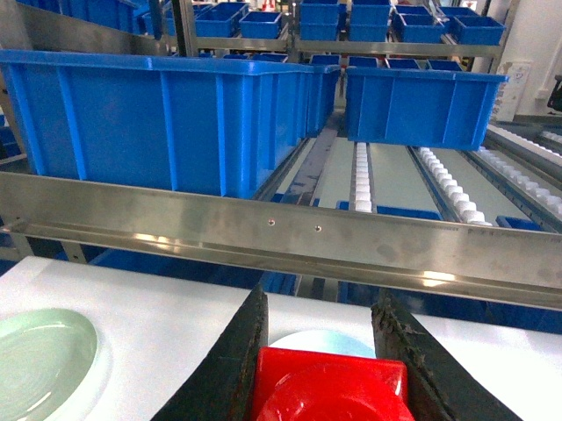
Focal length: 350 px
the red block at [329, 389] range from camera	65 millimetres
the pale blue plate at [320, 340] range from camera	454 millimetres
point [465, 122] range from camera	806 millimetres
